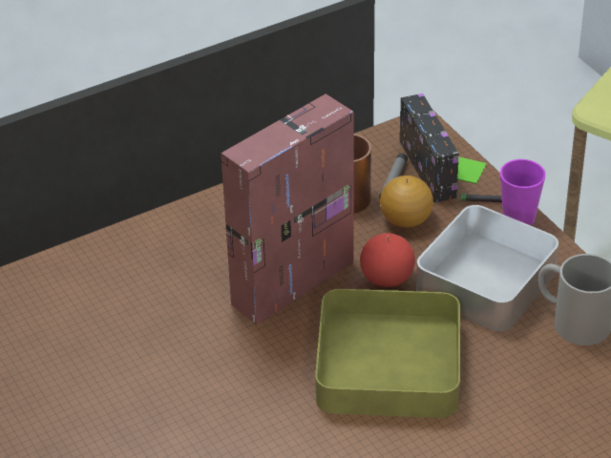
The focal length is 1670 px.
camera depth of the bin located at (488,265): 2.5 meters
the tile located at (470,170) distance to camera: 2.7 meters
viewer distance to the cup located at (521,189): 2.5 meters
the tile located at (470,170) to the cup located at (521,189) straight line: 0.2 meters
